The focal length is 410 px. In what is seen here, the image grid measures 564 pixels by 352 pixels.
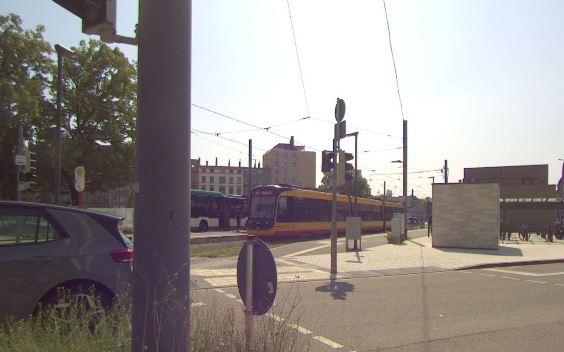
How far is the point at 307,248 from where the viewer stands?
15646 mm

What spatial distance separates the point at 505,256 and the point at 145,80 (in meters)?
14.2

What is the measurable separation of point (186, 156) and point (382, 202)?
4517 centimetres

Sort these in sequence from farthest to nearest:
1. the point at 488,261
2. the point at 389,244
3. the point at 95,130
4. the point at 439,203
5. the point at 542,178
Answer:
the point at 542,178, the point at 95,130, the point at 439,203, the point at 389,244, the point at 488,261

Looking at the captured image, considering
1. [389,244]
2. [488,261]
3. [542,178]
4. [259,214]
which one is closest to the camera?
[488,261]

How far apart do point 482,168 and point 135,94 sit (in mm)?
56619

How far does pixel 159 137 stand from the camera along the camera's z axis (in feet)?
7.98

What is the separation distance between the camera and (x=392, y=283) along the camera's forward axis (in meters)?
8.93

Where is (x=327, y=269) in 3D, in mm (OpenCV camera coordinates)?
(1234, 2436, 10961)

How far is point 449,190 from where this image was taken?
61.9 ft

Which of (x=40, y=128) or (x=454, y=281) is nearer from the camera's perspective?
(x=454, y=281)

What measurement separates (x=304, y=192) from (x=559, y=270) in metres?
18.1

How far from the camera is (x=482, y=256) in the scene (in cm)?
1328

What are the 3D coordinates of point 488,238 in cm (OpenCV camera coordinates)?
(904, 265, 1795)

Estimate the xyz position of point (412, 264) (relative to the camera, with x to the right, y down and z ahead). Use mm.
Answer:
(3849, 2530, 12002)

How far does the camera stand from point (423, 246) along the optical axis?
16.9 m

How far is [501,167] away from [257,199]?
38.7 metres

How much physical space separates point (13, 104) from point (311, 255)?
4470cm

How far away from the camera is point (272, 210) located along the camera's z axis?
25228 mm

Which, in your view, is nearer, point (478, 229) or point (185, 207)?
point (185, 207)

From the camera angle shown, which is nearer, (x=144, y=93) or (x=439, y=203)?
(x=144, y=93)

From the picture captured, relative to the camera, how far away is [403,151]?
2560 centimetres

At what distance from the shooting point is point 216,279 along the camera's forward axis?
8905mm
